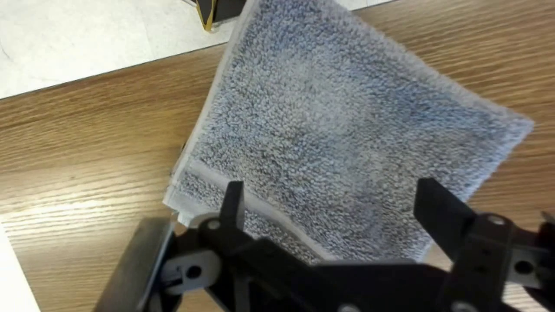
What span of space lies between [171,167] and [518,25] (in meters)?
0.232

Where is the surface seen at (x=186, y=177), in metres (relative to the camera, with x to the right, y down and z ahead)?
(-0.066, 0.015, 0.226)

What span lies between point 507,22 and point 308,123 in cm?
12.2

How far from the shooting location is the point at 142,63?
22.0 centimetres

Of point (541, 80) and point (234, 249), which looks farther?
point (541, 80)

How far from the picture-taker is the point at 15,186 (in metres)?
0.261

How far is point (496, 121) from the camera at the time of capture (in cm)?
18.3

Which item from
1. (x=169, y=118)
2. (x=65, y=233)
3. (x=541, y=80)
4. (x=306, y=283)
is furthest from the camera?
(x=65, y=233)

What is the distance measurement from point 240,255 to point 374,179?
0.134 metres

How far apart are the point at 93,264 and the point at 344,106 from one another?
24.4 cm

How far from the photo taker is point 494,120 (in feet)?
0.600

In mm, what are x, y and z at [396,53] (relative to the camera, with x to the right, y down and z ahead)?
(68, -61, 185)

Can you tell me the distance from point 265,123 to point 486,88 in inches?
5.22

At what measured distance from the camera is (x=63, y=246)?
0.887 ft

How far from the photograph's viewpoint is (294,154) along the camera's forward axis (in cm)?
20.8

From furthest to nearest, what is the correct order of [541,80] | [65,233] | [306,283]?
[65,233] > [541,80] > [306,283]

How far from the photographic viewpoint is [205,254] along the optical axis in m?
0.108

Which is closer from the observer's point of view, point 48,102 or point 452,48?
point 452,48

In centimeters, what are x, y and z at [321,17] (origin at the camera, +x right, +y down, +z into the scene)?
(2.5, -8.3, 18.8)

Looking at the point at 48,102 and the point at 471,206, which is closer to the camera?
the point at 471,206

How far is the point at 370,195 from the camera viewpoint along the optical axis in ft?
0.669

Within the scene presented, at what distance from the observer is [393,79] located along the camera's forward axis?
0.616 feet

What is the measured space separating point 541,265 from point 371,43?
0.438ft
